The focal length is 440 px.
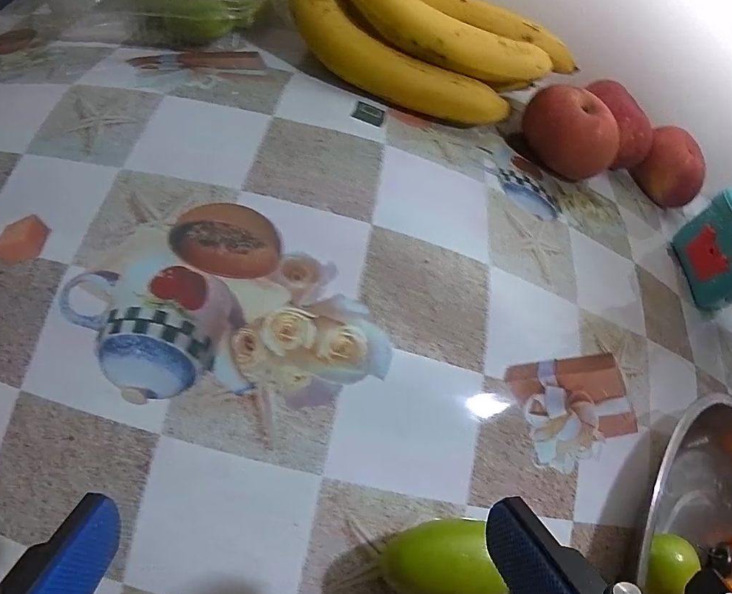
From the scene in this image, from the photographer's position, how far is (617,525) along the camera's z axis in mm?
192

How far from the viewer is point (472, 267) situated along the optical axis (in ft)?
0.751

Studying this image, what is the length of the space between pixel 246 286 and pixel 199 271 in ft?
0.073

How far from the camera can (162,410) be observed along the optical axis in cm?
15.5

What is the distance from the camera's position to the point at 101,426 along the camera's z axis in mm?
144

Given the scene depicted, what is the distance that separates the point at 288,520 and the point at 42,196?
197mm

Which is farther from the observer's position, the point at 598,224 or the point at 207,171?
the point at 598,224

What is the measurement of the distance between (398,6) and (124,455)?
28.8 centimetres

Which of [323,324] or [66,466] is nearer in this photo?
[66,466]

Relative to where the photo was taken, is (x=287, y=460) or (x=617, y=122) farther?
(x=617, y=122)

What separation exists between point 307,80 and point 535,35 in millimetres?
178

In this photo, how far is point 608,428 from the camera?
0.708ft

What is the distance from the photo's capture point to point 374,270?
21.0 cm

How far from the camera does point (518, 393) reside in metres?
0.205

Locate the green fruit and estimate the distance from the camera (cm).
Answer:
(444, 563), 13.1 cm

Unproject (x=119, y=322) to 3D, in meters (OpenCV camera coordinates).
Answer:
(-0.102, 0.008, 0.164)

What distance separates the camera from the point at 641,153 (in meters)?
0.318

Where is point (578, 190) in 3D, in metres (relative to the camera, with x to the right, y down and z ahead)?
(0.162, -0.085, 0.304)
